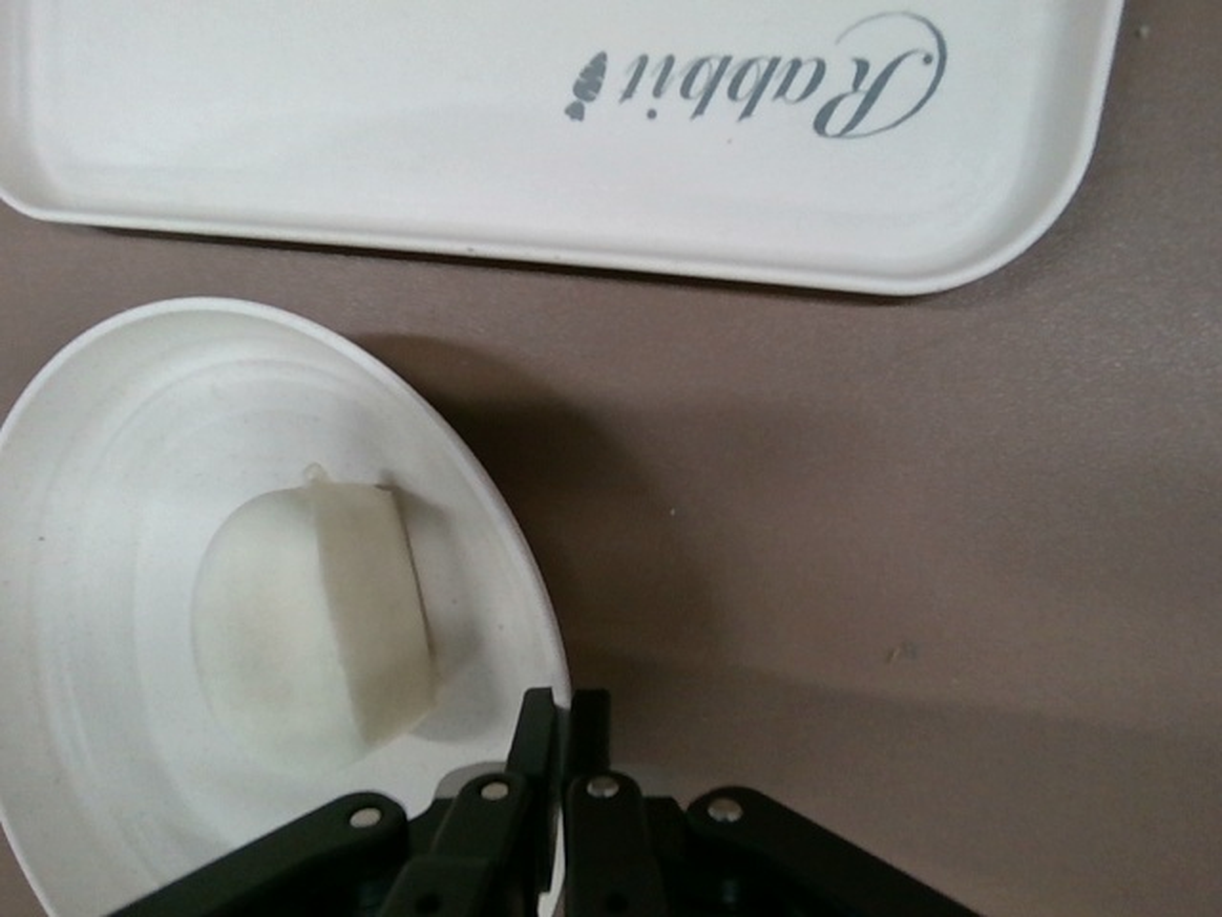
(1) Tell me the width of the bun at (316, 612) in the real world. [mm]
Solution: 51 millimetres, roughly.
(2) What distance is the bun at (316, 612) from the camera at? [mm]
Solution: Roughly 161 millimetres.
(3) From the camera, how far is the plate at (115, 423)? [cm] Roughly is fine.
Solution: Somewhere near 19 centimetres.
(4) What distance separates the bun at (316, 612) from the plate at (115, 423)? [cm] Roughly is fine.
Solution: I'd say 8 centimetres.
